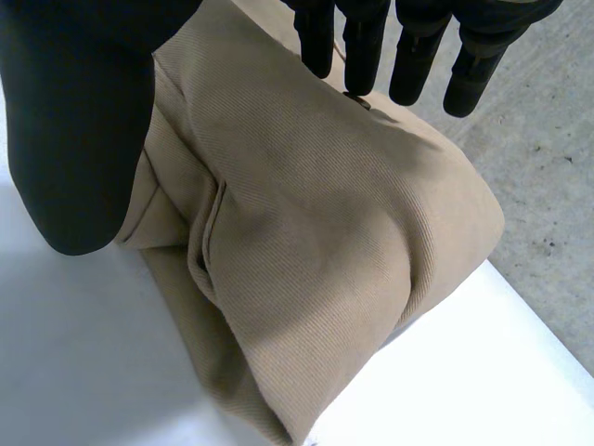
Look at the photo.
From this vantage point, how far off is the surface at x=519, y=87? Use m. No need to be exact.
0.53 m

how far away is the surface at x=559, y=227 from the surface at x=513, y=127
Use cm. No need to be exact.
15 cm

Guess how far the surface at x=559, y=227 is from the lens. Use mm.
496 mm

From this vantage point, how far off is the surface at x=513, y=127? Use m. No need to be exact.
0.53 m

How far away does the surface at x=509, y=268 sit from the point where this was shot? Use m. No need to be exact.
0.53 m

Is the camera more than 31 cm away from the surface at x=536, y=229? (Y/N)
Y

